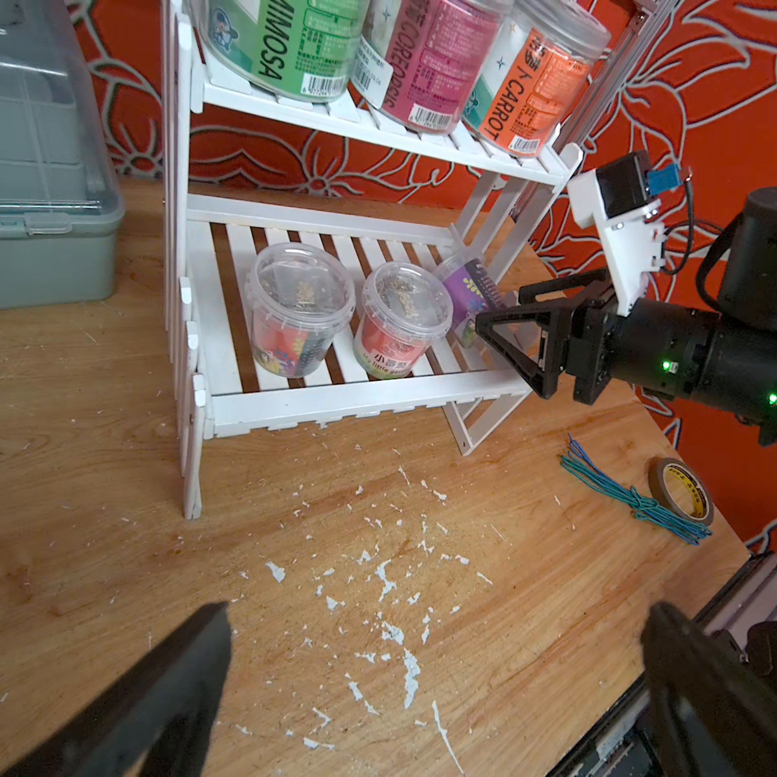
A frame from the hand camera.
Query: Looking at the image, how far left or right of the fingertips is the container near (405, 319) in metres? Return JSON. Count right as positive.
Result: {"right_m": -0.019}
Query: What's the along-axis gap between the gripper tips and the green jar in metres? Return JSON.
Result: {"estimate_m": 0.206}
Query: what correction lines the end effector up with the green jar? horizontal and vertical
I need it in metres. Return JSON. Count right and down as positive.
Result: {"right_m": -0.073, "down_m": -0.129}
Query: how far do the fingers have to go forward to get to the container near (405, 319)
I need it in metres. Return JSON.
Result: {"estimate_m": 0.237}
